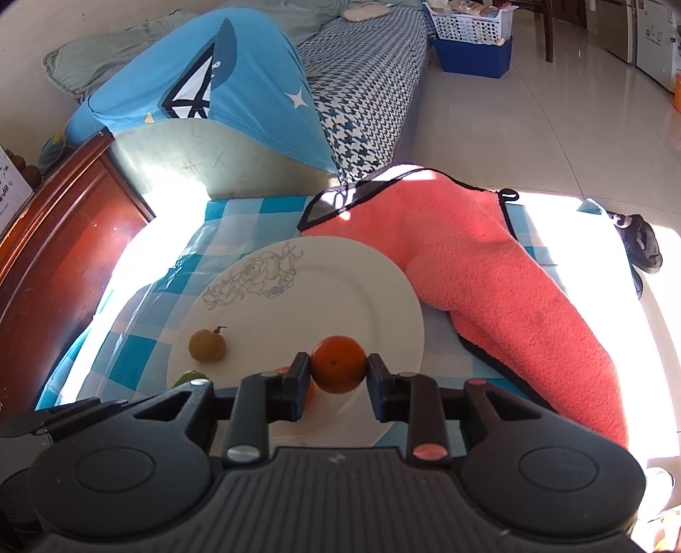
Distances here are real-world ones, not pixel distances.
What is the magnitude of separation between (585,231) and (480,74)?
1522 mm

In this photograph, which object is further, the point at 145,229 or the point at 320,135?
the point at 145,229

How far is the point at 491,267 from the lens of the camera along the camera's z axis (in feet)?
0.59

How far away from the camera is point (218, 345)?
0.772 ft

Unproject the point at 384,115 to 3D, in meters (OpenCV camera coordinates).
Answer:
(0.098, -0.345, 0.569)

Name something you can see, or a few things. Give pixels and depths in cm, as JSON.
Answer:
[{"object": "brownish-yellow fruit", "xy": [207, 346], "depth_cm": 23.2}, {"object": "mandarin", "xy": [339, 364], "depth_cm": 13.7}]

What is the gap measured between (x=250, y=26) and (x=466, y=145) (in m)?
0.88

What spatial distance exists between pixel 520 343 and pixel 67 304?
1.647 feet

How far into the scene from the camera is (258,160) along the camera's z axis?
33.6cm

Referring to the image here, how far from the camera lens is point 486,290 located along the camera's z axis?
0.17 m

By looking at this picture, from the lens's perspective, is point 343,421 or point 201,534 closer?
point 201,534

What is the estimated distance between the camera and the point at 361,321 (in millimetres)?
225

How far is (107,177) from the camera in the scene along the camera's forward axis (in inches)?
14.46

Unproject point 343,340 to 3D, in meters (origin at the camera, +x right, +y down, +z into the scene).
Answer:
(0.003, 0.025, 0.144)

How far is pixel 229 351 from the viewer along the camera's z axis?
245mm

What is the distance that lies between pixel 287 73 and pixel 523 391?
337 mm

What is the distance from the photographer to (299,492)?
0.05 m

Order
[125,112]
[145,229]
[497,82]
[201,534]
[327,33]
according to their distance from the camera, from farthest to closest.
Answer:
[497,82] → [327,33] → [145,229] → [125,112] → [201,534]
